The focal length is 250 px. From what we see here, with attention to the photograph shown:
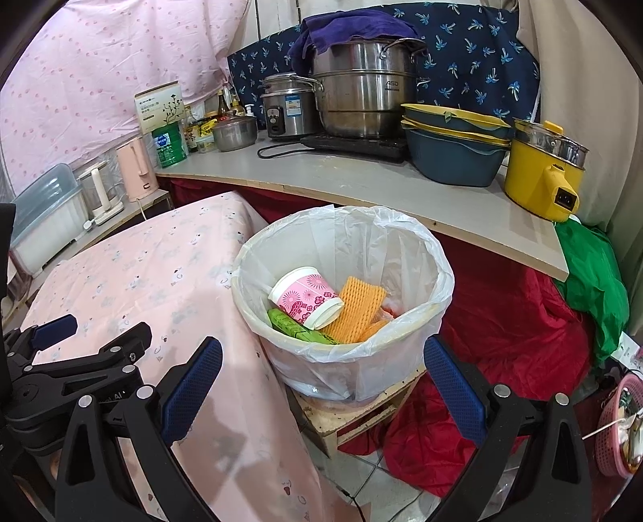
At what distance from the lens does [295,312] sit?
332 mm

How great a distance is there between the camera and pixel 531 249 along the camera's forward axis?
0.249 meters

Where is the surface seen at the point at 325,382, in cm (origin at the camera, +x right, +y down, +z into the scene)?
(0.2, 12.1, 24.9)

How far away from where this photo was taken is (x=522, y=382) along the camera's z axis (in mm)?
419

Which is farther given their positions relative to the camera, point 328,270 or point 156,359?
point 328,270

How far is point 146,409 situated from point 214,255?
30.4 centimetres

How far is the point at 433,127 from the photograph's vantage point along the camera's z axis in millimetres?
342

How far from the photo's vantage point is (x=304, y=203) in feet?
1.573

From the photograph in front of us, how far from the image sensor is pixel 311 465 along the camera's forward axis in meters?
0.192

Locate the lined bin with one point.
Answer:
[402,249]

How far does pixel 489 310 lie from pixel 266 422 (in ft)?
1.533

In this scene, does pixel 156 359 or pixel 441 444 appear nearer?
pixel 156 359

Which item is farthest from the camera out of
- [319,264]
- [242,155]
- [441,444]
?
[242,155]

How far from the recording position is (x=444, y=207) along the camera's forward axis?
0.343 metres

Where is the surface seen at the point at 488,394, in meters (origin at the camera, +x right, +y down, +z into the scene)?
(0.055, 0.041, 0.062)

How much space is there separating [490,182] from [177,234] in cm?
62.6

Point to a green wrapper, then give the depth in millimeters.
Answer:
(295, 327), 313 millimeters

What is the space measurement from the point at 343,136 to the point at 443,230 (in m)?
0.400

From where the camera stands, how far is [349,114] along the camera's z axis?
0.509 meters
